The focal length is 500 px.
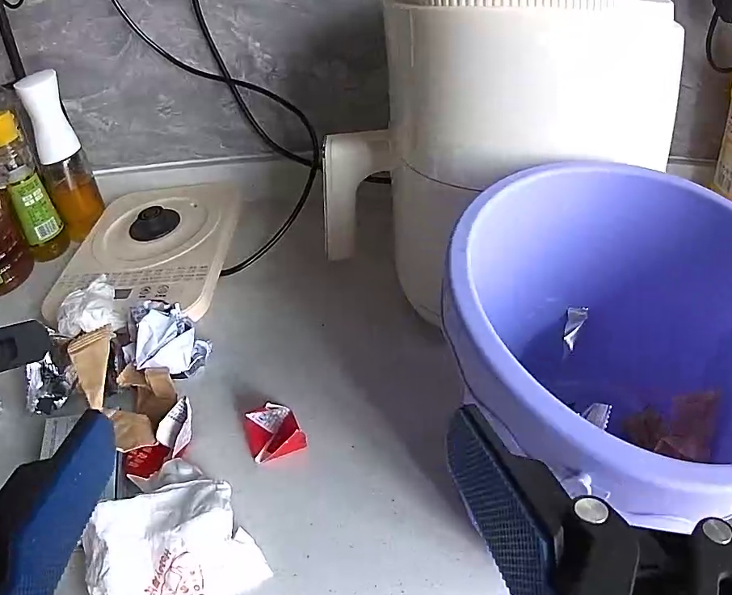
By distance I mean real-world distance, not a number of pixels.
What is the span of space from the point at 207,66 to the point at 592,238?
16.13 inches

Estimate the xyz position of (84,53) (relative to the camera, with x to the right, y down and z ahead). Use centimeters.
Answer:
(-30.6, -27.6, 44.1)

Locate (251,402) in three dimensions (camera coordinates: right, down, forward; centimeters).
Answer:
(-8.1, 7.7, 34.5)

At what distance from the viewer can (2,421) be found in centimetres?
32.4

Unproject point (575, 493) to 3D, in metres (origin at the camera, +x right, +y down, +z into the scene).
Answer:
(0.064, 0.057, 0.130)

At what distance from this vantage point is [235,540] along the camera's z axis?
0.262m

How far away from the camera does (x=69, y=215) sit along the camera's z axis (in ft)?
1.631

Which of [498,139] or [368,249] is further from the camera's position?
[368,249]

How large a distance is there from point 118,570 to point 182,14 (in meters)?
0.492

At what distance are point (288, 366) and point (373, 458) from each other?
0.102 metres

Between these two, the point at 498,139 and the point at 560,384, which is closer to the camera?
the point at 498,139

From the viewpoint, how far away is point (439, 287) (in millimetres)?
352

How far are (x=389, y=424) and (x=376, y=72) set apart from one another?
34.0 cm

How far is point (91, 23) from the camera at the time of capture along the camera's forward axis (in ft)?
1.371

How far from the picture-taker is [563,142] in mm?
258

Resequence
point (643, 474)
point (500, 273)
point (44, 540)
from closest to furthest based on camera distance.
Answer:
point (44, 540), point (643, 474), point (500, 273)

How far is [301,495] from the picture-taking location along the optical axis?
29.0 centimetres

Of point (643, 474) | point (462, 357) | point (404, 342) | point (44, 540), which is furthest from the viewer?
point (404, 342)

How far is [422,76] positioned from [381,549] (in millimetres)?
271

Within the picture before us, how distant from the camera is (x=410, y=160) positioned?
1.026 feet

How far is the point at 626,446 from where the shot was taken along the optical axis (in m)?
0.126

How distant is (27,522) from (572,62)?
0.288 meters

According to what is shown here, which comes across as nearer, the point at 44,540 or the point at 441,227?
the point at 44,540
